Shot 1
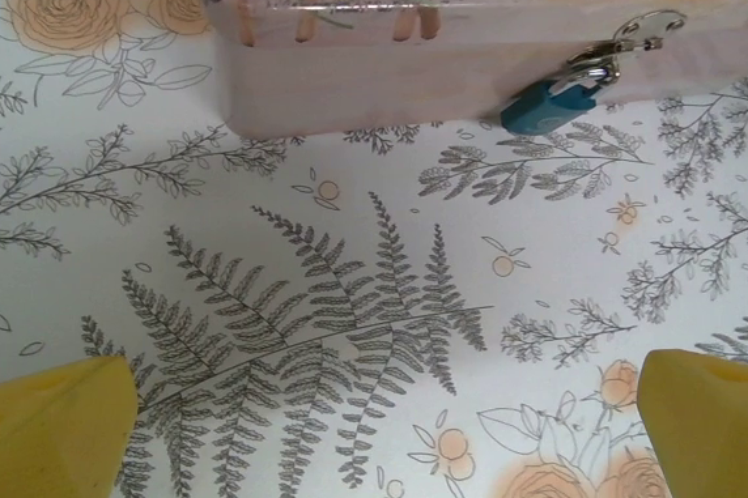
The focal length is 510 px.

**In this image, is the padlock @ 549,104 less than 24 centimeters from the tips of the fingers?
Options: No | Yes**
Yes

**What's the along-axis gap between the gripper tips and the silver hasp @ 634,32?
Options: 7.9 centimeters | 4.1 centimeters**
7.9 centimeters

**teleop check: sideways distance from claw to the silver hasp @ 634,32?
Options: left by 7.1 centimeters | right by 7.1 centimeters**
right by 7.1 centimeters

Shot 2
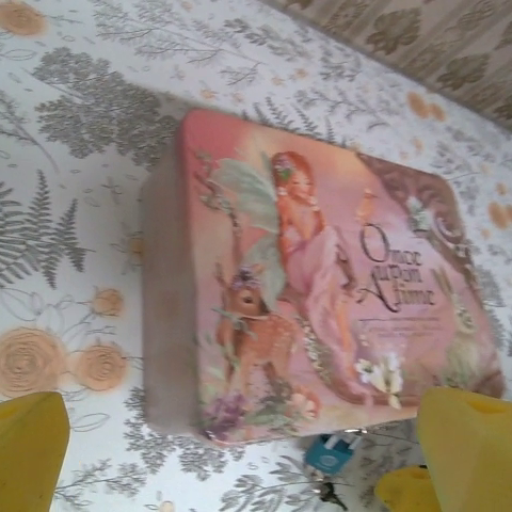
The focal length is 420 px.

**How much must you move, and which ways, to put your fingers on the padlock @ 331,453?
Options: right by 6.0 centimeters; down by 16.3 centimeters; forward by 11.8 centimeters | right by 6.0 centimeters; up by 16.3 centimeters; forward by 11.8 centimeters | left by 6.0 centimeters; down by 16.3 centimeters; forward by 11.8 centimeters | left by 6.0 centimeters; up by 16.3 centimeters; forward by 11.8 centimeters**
right by 6.0 centimeters; down by 16.3 centimeters; forward by 11.8 centimeters

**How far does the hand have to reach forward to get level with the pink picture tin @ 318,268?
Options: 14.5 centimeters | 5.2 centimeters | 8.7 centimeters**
14.5 centimeters

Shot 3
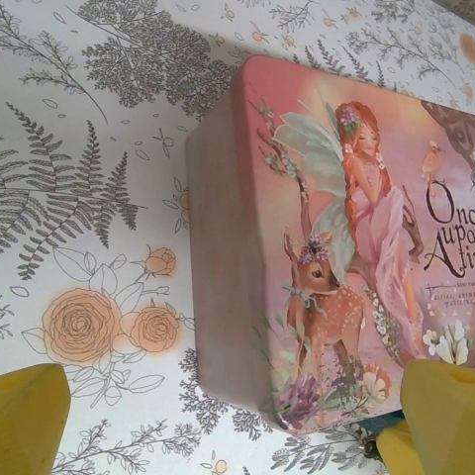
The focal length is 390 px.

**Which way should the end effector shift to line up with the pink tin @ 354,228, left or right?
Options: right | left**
right

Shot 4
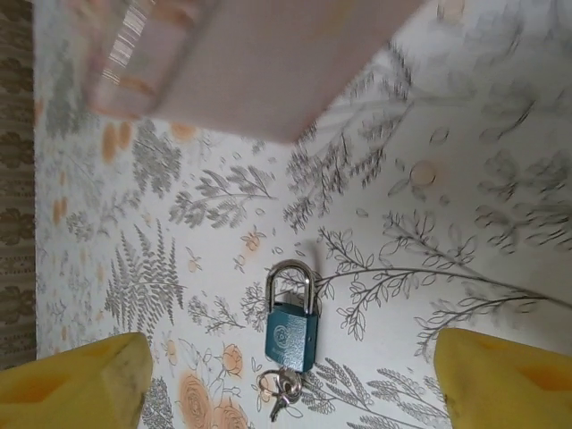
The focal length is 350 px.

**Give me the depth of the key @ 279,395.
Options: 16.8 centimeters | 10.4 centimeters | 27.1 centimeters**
16.8 centimeters

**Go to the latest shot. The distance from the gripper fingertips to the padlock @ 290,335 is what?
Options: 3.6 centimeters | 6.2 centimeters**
6.2 centimeters

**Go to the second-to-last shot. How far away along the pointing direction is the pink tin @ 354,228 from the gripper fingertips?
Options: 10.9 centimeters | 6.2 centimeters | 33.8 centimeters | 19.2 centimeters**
10.9 centimeters

